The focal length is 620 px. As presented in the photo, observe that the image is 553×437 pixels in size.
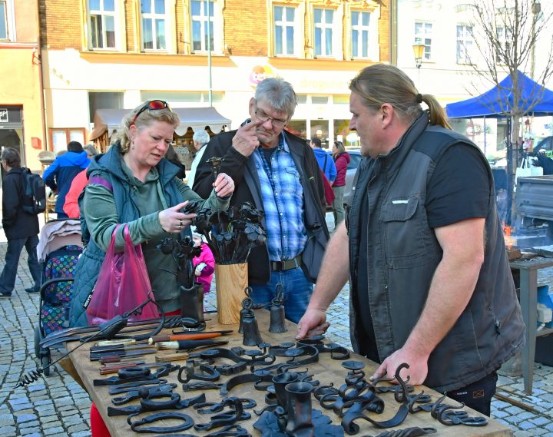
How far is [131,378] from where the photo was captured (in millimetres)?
1888

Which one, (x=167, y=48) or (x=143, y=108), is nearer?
(x=143, y=108)

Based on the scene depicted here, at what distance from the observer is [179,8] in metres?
19.3

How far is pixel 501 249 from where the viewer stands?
6.68ft

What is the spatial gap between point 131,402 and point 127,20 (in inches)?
730

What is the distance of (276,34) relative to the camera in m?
20.9

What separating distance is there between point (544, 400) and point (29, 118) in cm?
1660

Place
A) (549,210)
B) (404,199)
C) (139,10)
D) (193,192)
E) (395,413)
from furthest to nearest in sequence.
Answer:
(139,10)
(549,210)
(193,192)
(404,199)
(395,413)

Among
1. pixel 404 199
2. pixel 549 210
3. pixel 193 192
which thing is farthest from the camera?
pixel 549 210

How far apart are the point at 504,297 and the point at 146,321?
4.69ft

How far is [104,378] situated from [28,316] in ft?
16.0

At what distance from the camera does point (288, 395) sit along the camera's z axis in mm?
1465

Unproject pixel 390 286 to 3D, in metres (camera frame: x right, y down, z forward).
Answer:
(0.36, 0.22, 1.98)

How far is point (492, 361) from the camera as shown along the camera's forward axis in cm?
196

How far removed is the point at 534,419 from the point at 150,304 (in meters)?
2.42

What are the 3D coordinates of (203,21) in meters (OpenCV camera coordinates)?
(-2.32, -6.31, 19.89)

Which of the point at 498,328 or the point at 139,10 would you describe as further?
the point at 139,10

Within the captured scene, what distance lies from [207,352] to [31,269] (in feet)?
19.5

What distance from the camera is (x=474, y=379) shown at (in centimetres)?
195

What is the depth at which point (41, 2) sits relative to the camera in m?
17.9

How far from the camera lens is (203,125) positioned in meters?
15.6

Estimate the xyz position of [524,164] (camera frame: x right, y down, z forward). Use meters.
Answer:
(4.60, -1.00, 11.56)
